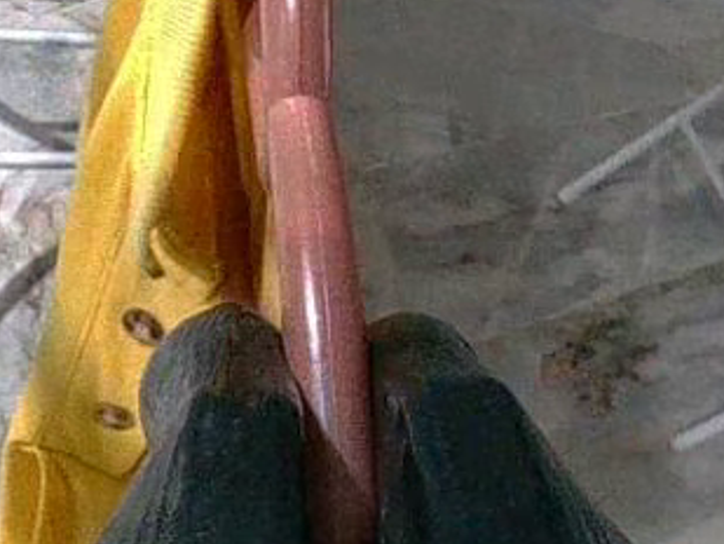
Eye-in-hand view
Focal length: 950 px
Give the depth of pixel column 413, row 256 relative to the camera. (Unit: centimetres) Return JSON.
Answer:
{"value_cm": 117.1}
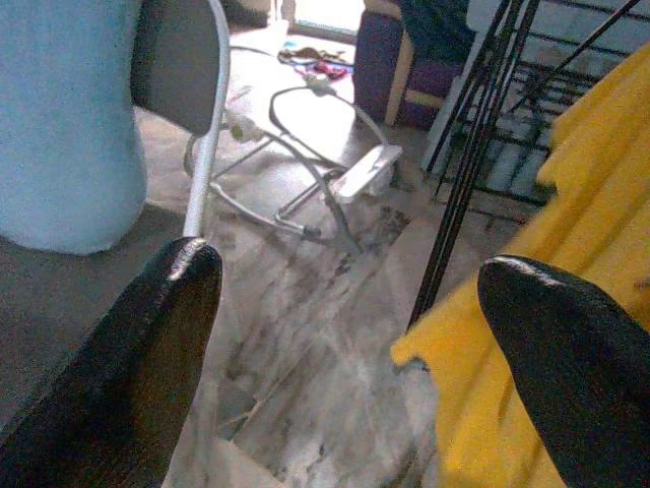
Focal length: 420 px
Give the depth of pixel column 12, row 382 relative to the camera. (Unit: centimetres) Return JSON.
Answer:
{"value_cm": 38.7}
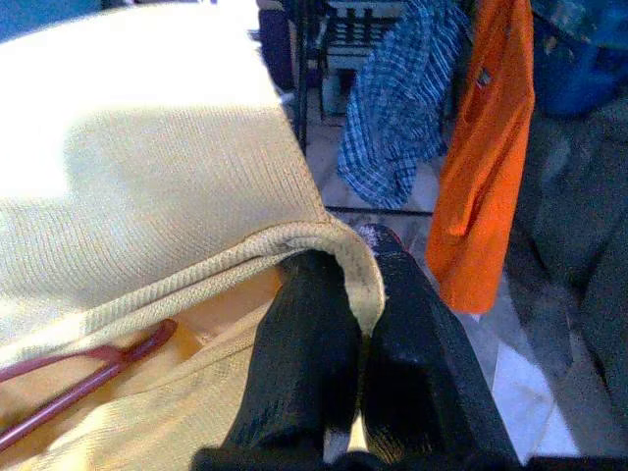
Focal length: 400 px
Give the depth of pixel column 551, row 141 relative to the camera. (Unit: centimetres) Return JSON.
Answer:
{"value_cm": 89.9}
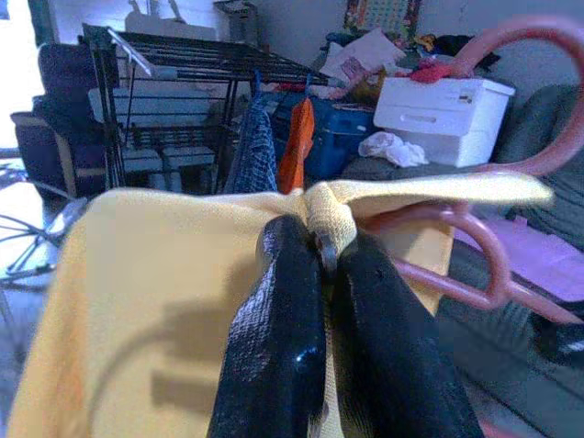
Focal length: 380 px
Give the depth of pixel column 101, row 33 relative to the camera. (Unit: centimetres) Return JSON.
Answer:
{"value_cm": 116.9}
